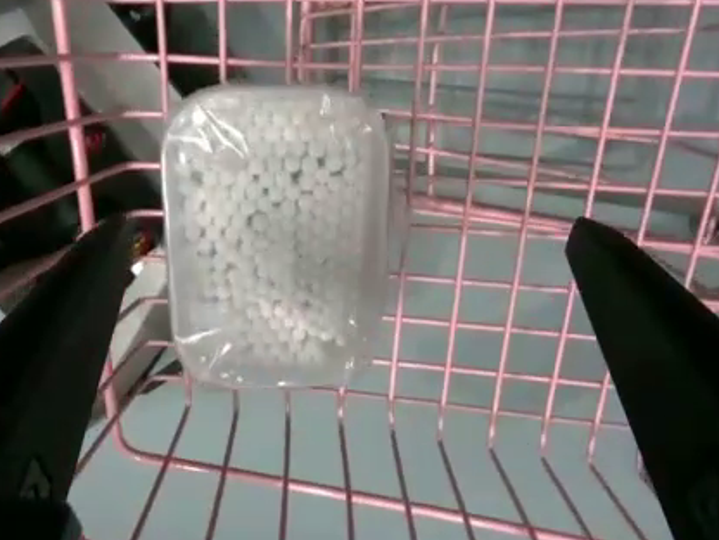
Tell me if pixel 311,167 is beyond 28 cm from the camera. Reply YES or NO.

NO

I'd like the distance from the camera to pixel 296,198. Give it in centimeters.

15.7

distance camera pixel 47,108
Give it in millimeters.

723

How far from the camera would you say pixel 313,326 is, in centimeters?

17.1

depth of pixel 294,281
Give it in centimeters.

16.6

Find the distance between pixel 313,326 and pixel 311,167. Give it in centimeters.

4.8

